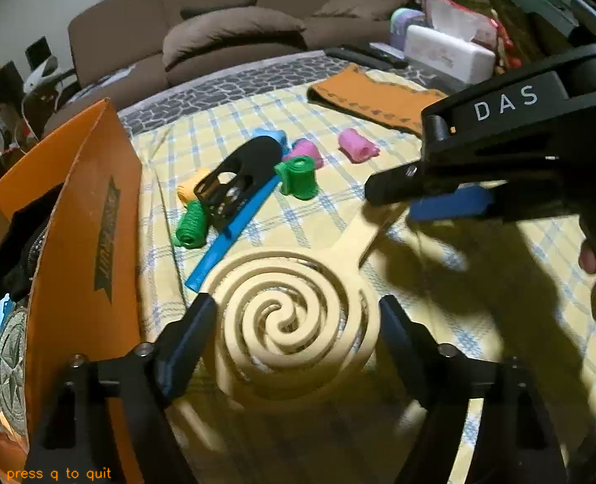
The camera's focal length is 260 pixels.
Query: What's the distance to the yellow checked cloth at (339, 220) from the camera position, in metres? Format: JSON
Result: {"value_m": 0.180}
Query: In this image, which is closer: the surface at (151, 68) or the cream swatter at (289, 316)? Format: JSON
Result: {"value": "cream swatter at (289, 316)"}
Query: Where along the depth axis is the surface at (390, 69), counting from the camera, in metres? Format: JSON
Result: {"value_m": 0.382}
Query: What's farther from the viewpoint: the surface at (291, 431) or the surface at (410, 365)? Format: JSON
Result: {"value": "surface at (291, 431)"}
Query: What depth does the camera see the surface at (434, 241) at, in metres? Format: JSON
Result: {"value_m": 0.162}
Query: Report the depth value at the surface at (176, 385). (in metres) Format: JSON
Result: {"value_m": 0.066}
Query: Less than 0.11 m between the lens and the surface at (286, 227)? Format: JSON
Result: {"value": false}
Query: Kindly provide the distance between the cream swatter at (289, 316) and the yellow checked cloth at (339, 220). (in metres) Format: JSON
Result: {"value_m": 0.089}
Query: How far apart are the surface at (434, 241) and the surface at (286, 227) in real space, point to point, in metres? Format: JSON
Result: {"value_m": 0.105}
